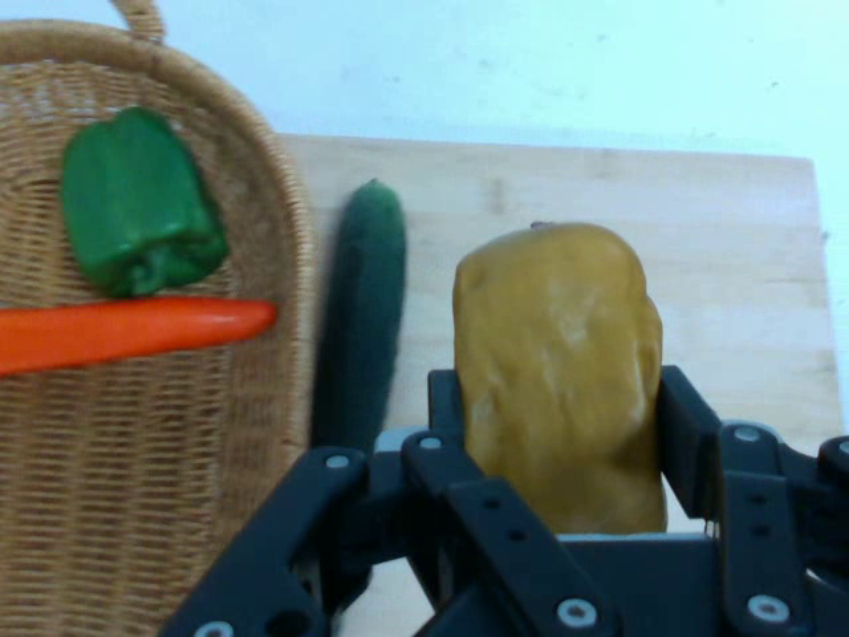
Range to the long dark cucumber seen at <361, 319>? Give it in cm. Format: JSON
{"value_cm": 40.0}

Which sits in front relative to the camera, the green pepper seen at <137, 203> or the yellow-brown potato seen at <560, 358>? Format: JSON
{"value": "yellow-brown potato"}

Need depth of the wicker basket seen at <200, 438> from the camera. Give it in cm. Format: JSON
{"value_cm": 40.5}

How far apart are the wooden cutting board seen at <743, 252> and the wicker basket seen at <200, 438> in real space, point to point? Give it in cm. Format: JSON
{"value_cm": 31.5}

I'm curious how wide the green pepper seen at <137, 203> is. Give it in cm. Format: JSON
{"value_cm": 6.6}

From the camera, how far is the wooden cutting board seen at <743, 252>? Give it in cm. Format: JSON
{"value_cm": 46.2}

